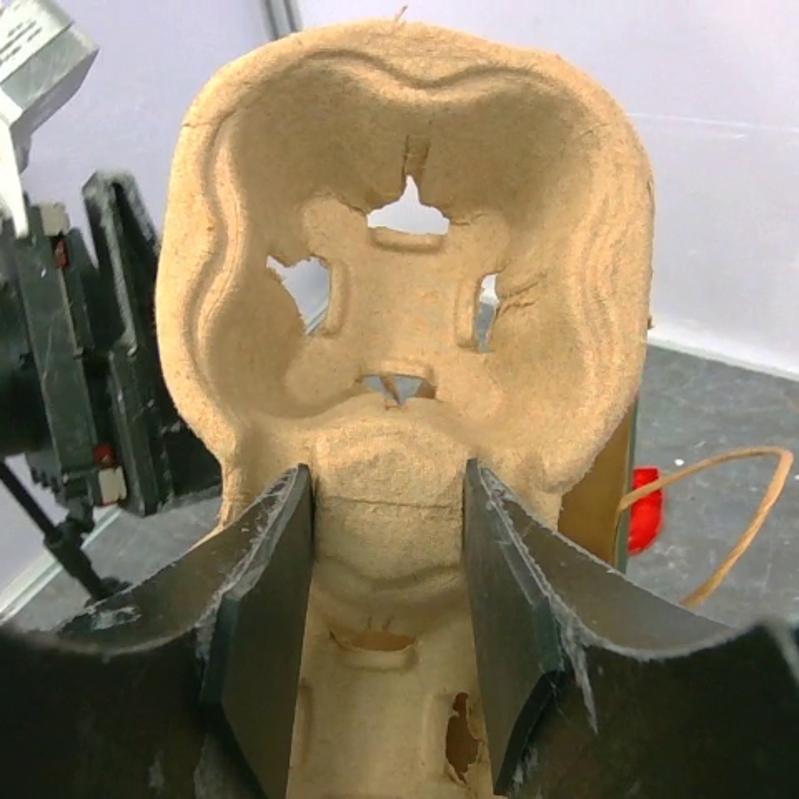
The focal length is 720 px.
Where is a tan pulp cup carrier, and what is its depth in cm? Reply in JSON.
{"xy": [367, 107], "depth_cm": 16.2}
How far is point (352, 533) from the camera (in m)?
0.150
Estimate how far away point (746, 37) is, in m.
0.578
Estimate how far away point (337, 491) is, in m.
0.149
